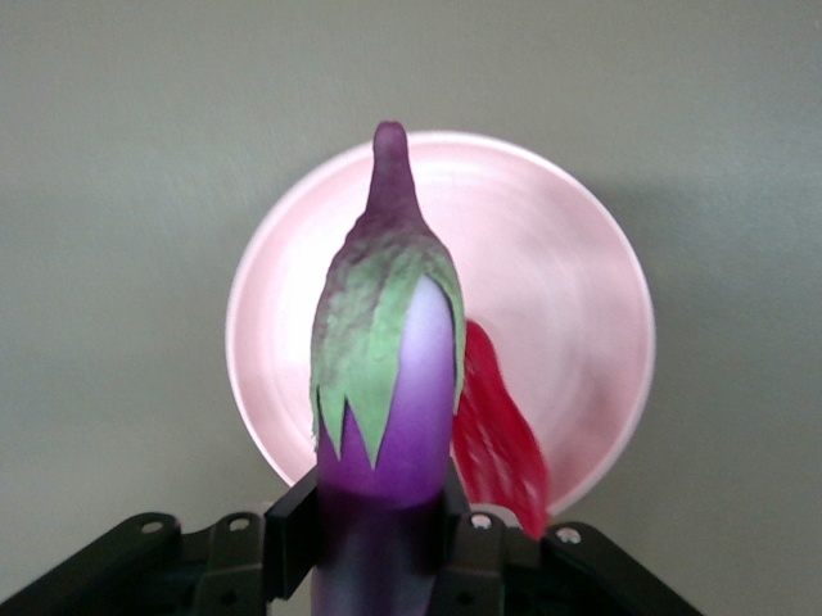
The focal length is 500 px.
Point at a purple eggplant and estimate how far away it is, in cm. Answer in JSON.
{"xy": [389, 321], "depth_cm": 10.0}
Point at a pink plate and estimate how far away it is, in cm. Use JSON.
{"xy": [555, 288], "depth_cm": 24.7}
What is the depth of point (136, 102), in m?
0.24
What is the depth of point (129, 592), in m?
0.10
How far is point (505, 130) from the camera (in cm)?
24.2
